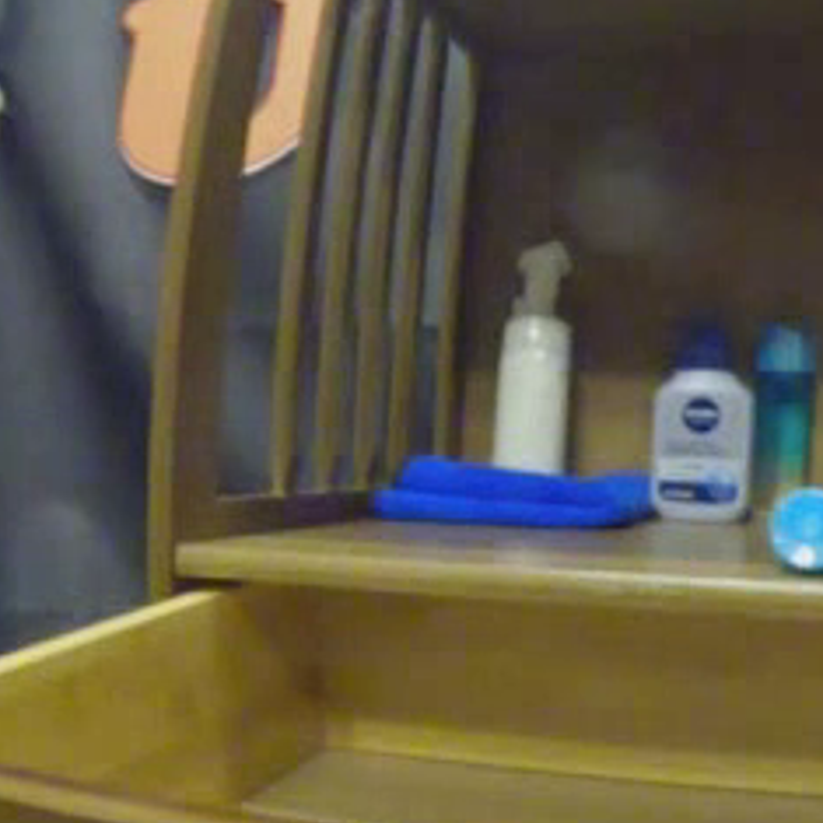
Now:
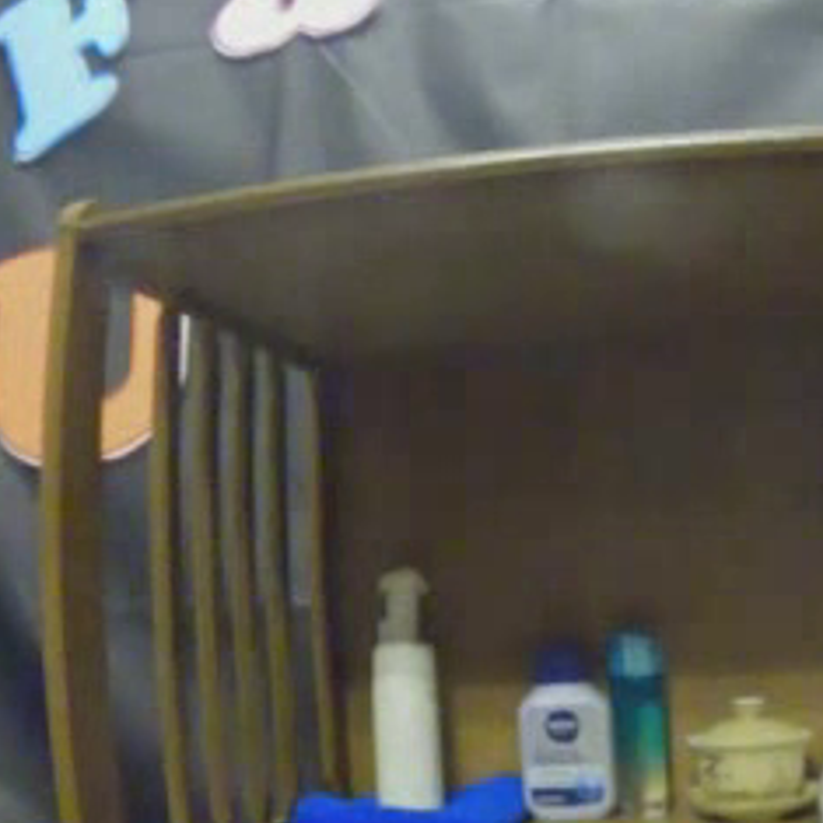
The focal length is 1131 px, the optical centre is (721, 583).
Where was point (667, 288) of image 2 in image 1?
out of view
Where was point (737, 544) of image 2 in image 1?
out of view
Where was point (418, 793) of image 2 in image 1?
[539, 462]
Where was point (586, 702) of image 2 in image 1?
[729, 392]
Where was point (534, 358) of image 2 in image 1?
[713, 60]
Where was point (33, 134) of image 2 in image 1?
out of view
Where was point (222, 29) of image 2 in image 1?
out of view
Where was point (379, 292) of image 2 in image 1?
out of view
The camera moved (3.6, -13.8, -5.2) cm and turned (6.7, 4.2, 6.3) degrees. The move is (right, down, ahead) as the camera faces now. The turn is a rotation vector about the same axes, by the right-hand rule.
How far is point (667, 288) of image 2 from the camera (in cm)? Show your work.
Match in image 1: out of view, so can't triangulate
Depth by eye ≈ 65.4 cm
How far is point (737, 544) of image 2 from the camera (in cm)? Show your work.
Match in image 1: out of view, so can't triangulate
Depth by eye ≈ 78.3 cm
